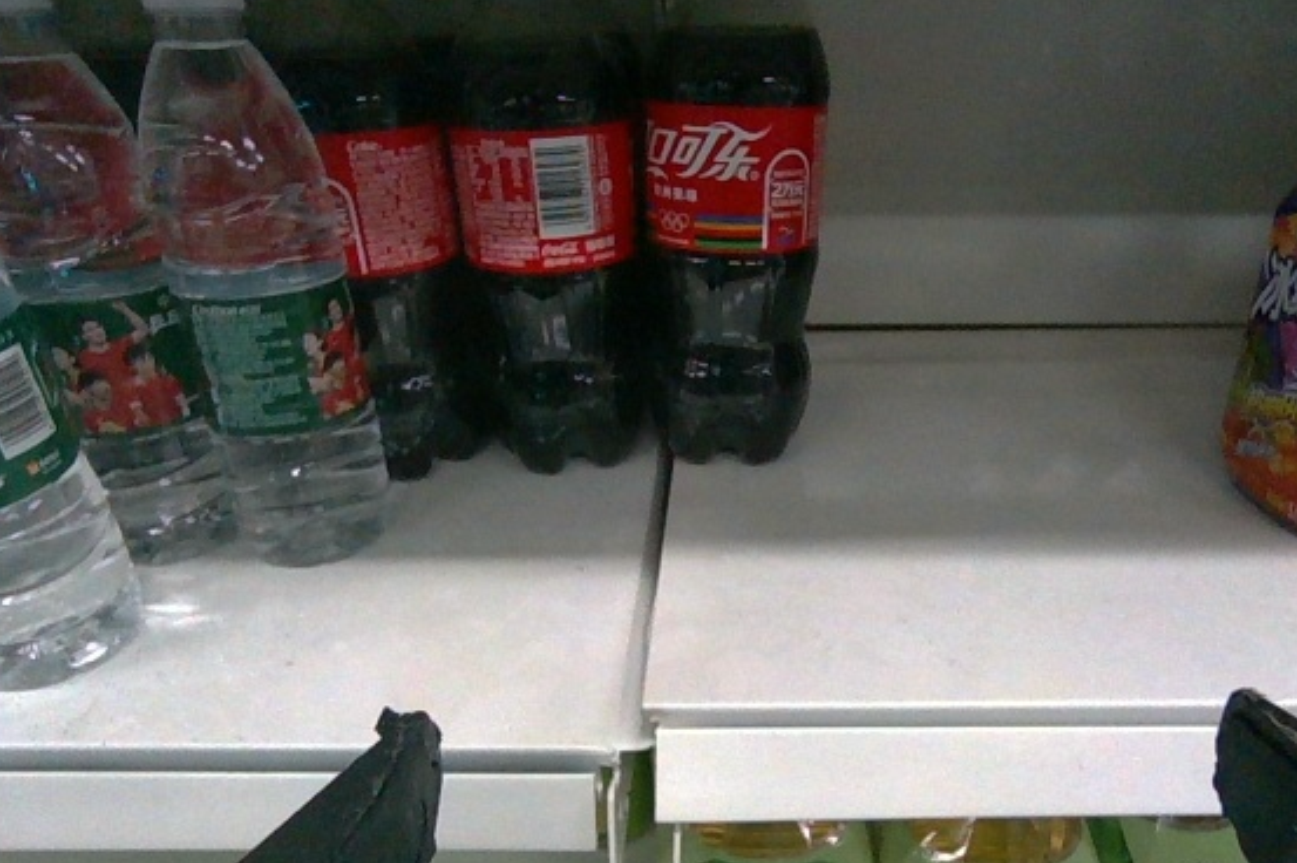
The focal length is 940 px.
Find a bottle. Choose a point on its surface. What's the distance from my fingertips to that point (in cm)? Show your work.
Where the fingertips would meet: pixel (817, 733), depth ~ 10.1 cm
Bottle: pixel (254, 256), depth ~ 32.3 cm
Ahead = object depth - fingertip depth = 32.3 - 10.1 = 22.2 cm
Right of the fingertips ~ -17.5 cm
Down from the fingertips ~ -11.5 cm
Distance = sqrt(ahead**2 + right**2 + down**2) = sqrt(22.2**2 + (-17.5)**2 + (-11.5)**2) = 30.5 cm
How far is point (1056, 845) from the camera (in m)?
0.316
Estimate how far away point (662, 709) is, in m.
0.295
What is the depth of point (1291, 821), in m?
0.088
